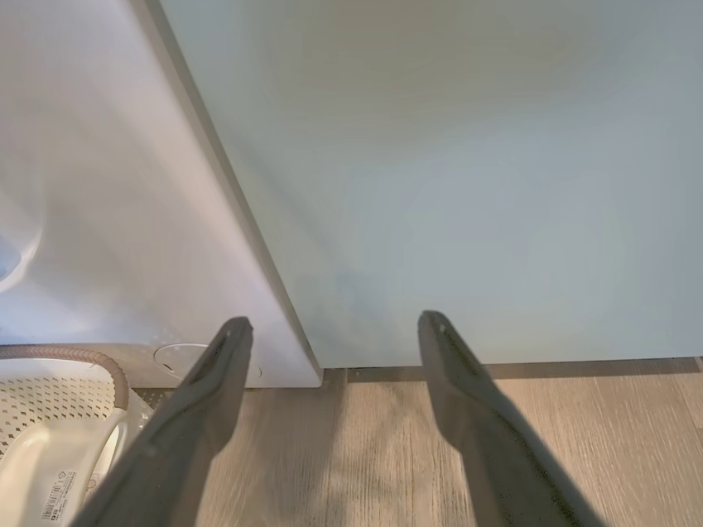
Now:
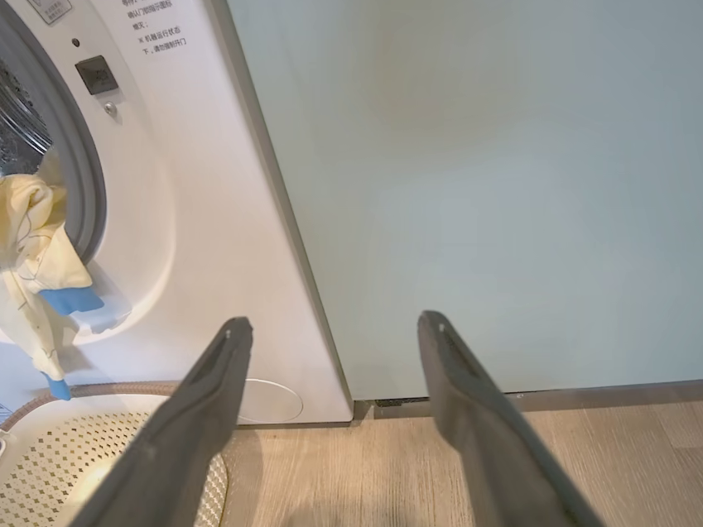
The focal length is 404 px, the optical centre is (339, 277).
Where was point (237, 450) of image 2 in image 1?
hidden
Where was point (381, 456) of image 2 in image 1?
[354, 427]
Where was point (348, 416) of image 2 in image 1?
[316, 383]
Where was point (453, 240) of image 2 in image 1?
[464, 169]
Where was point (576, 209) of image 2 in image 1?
[665, 125]
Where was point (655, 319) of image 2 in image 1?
out of view
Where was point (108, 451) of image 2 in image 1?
[41, 414]
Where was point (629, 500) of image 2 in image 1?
[641, 489]
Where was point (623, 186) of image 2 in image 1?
out of view
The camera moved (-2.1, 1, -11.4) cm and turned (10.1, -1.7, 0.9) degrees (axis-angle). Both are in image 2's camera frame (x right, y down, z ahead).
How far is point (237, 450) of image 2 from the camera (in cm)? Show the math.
In image 1: hidden, so can't triangulate
Depth by eye ≈ 57.6 cm
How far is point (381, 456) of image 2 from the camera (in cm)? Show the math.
In image 1: (354, 427)
Lens distortion: small
Corrected for the turn = (354, 427) rotated by (-10.1, 1.7, -0.9) degrees = (371, 515)
Disparity in y = 515 − 456 = 59 px
Pixels from centre = 515 − 277 = 238 px
Depth = (focal length × move down − pixels from centre × move ahead) / disparity = (404 × 1 − 238 × (-11.4)) / 59 = (404 − (-2713.2)) / 59 = 3117.2 / 59 = 52.8 cm
